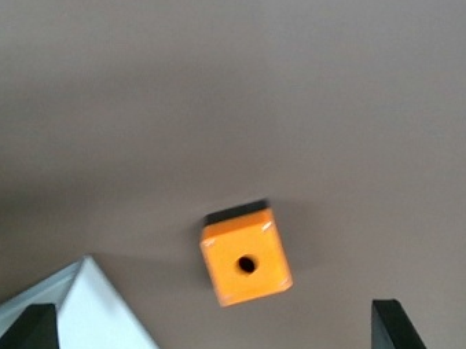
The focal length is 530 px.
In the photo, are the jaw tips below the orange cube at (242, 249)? yes
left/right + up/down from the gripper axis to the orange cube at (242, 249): right by 6 millimeters, down by 113 millimeters
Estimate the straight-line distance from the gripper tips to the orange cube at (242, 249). 372 millimeters
